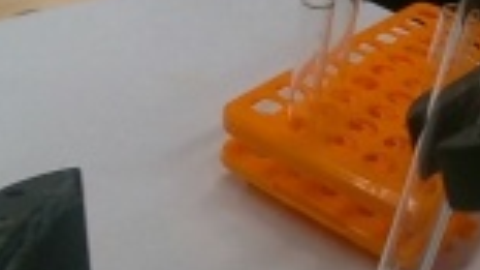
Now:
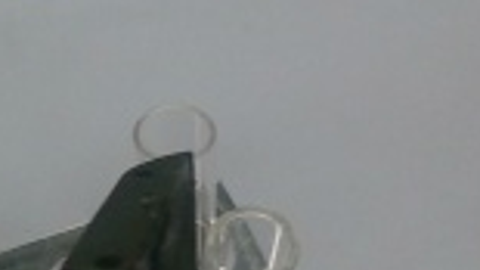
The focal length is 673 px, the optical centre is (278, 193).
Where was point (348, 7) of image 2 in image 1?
out of view
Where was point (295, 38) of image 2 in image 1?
out of view
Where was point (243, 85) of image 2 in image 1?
out of view
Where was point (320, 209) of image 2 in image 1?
out of view
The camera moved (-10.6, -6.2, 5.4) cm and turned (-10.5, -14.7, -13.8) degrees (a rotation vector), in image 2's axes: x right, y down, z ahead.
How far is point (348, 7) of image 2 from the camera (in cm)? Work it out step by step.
Same point in image 1: out of view, so can't triangulate
Estimated depth ≈ 34.3 cm
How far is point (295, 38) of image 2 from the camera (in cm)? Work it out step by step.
Same point in image 1: out of view, so can't triangulate
Estimated depth ≈ 32.1 cm
